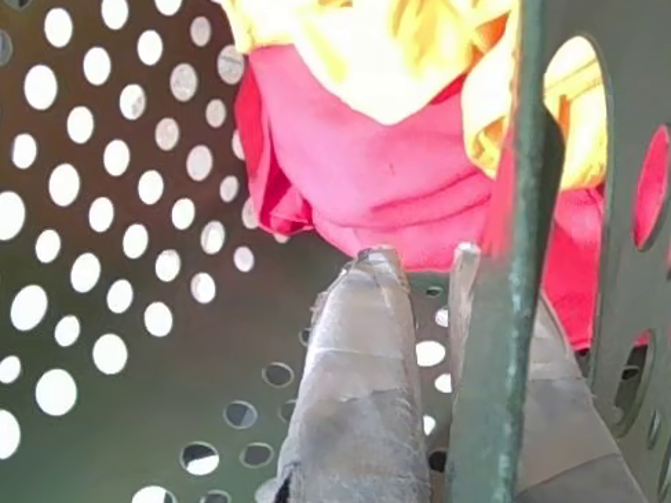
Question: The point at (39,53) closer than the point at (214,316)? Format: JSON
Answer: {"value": true}

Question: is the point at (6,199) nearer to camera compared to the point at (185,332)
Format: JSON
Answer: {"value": true}

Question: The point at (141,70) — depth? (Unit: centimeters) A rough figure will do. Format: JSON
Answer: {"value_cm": 30}

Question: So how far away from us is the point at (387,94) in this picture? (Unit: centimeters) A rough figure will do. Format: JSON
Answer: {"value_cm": 27}

